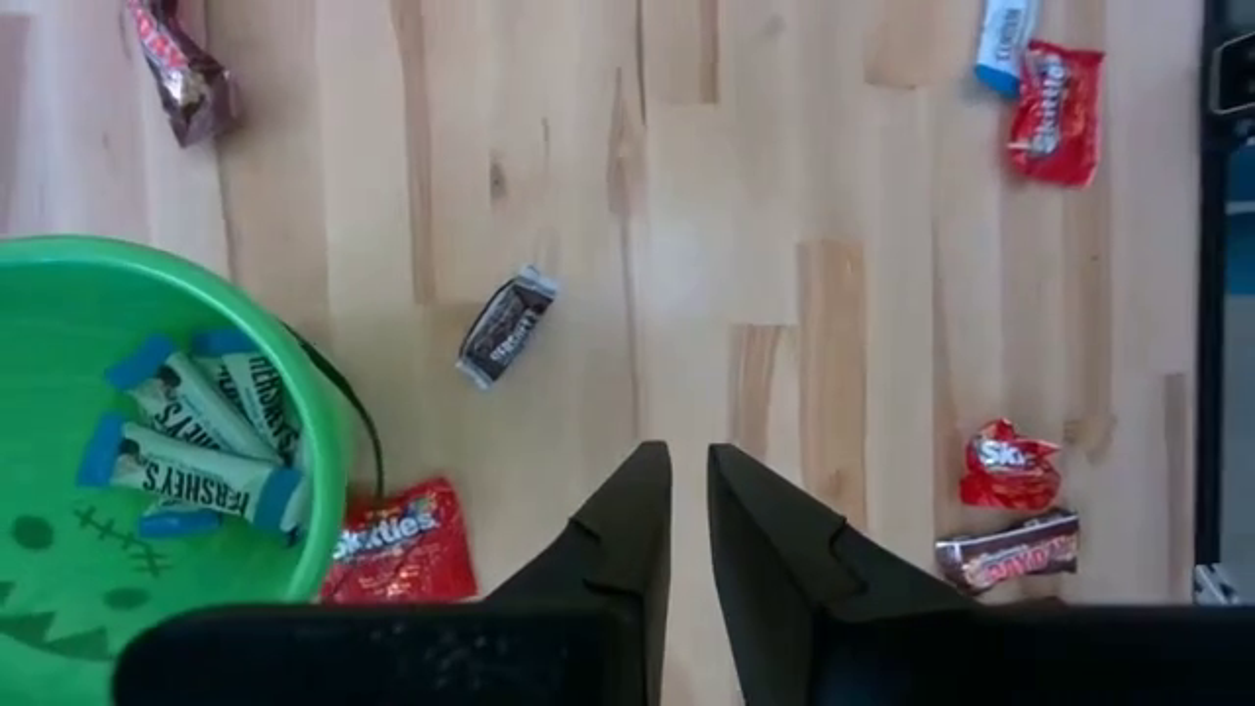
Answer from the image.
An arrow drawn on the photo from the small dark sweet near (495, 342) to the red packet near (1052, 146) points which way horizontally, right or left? right
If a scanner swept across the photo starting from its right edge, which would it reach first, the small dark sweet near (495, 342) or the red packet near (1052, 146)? the red packet
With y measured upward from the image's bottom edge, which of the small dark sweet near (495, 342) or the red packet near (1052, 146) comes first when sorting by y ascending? the small dark sweet
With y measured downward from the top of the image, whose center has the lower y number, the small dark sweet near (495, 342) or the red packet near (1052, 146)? the red packet
